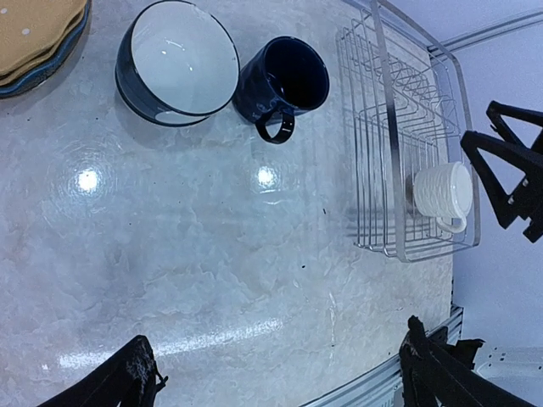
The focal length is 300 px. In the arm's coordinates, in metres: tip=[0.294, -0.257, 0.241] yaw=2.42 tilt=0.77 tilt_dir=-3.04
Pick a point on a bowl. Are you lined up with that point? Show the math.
Bowl: at (178, 63)
Spot straight below the gripper: (151, 271)
Gap right in the image ≈ 0.009 m
Gap up in the image ≈ 0.205 m
Image right, in the arm's axes = (cos(yaw), sin(yaw)) = (cos(2.42), sin(2.42)) = (-0.751, 0.661)
Image up, in the arm's axes = (-sin(yaw), cos(yaw)) = (-0.661, -0.751)
Move = gap right × image right + gap up × image up = 0.009 × (-0.751, 0.661) + 0.205 × (-0.661, -0.751) = (-0.142, -0.148) m
Goal = tip + move = (0.294, -0.257) + (-0.142, -0.148) = (0.152, -0.405) m
Distance to move = √((-0.142)² + (-0.148)²) = 0.205 m
Lined up (within 0.02 m)? 0.205 ≥ 0.02, so no
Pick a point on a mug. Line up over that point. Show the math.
Mug: at (289, 88)
Spot straight below the gripper: (151, 271)
Gap right in the image ≈ 0.159 m
Gap up in the image ≈ 0.219 m
Image right, in the arm's axes = (cos(yaw), sin(yaw)) = (cos(2.42), sin(2.42)) = (-0.751, 0.661)
Image up, in the arm's axes = (-sin(yaw), cos(yaw)) = (-0.661, -0.751)
Move = gap right × image right + gap up × image up = 0.159 × (-0.751, 0.661) + 0.219 × (-0.661, -0.751) = (-0.264, -0.059) m
Goal = tip + move = (0.294, -0.257) + (-0.264, -0.059) = (0.030, -0.316) m
Distance to move = √((-0.264)² + (-0.059)²) = 0.271 m
Lined up to begin with (within 0.02 m)? 0.271 ≥ 0.02, so no
